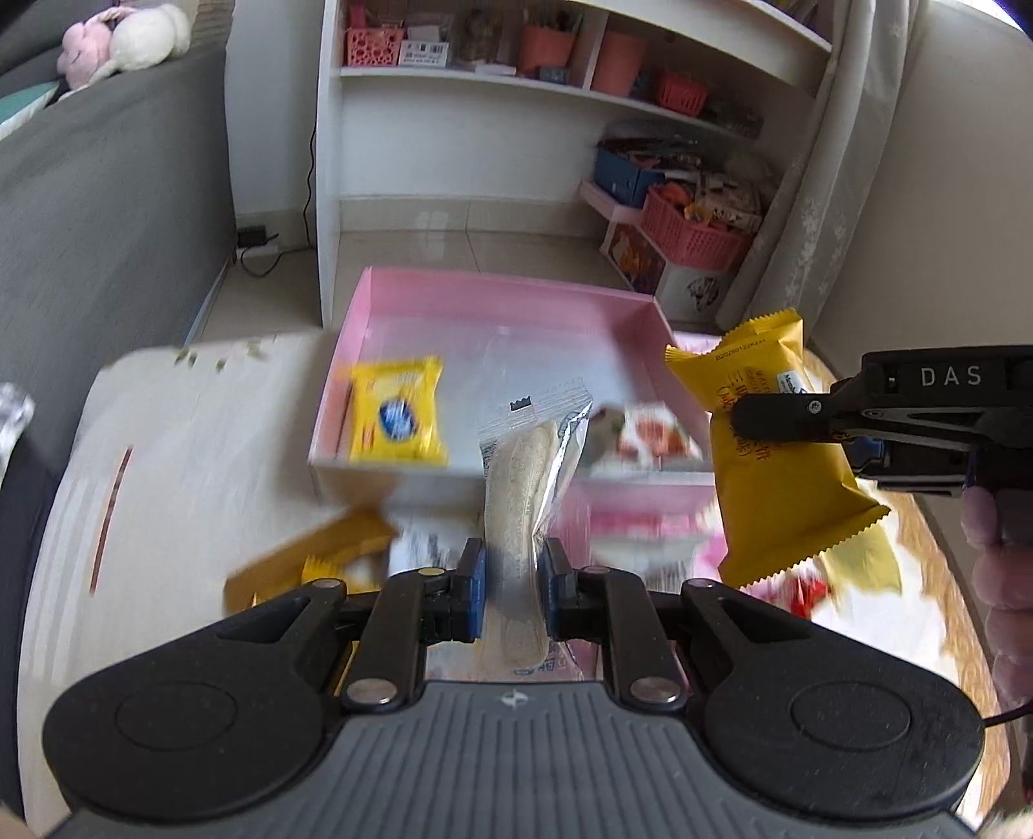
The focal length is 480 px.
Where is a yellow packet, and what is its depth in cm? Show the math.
Pixel: (392, 415)
Edges: (350, 411), (435, 410)
Span in the image = √((435 - 350)² + (411 - 410)²) = 85 px
Actual span ≈ 5.4 cm
Distance from the camera = focal length × actual span / span in the image = 480 × 5.4 / 85 = 30.5 cm
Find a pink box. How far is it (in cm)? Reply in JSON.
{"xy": [507, 339], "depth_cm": 38.3}
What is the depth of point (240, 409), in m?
0.291
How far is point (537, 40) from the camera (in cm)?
70.4
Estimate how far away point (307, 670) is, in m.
0.067
